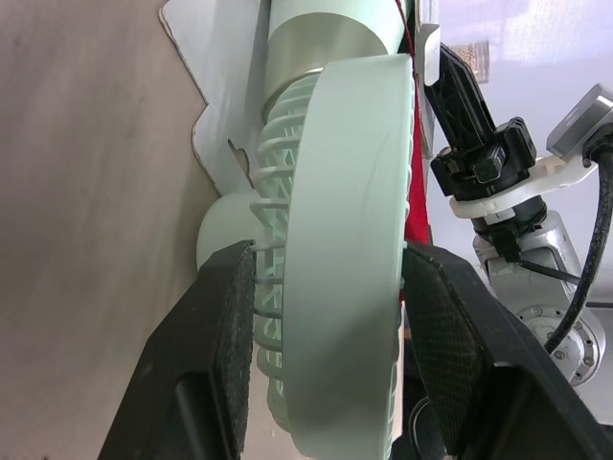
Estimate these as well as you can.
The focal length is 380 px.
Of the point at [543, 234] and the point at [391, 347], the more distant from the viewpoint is the point at [543, 234].
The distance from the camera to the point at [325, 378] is 8 cm.
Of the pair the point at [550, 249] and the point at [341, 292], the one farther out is the point at [550, 249].
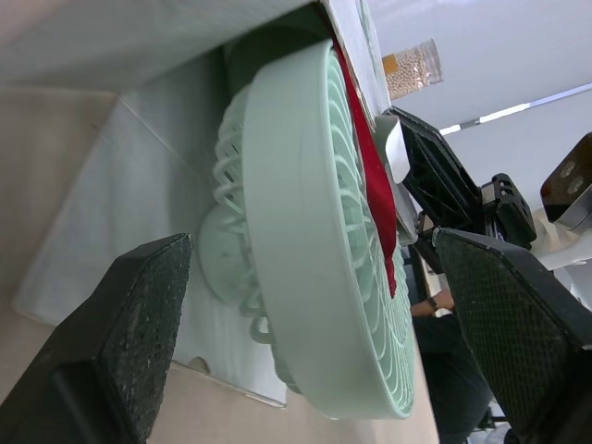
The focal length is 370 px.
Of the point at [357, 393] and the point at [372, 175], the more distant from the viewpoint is the point at [372, 175].
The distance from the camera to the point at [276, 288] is 8 cm.
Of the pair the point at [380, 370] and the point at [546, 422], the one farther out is the point at [380, 370].
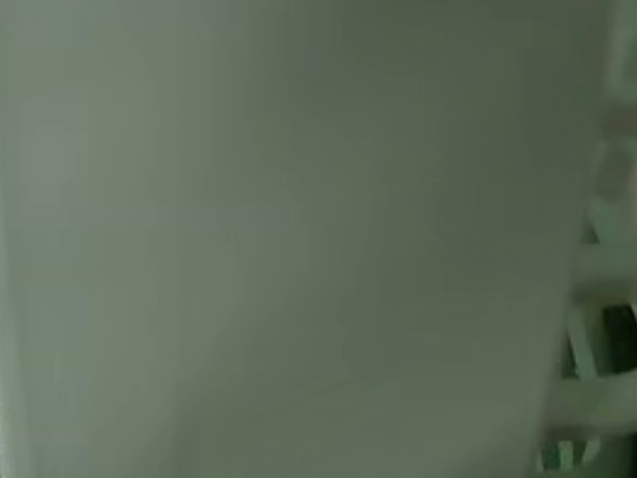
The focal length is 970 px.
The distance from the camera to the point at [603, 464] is 7 cm.
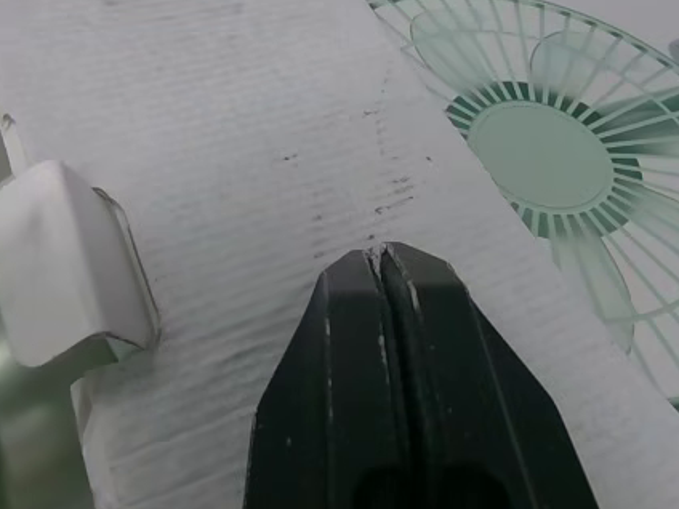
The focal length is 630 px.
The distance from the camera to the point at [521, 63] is 14 cm.
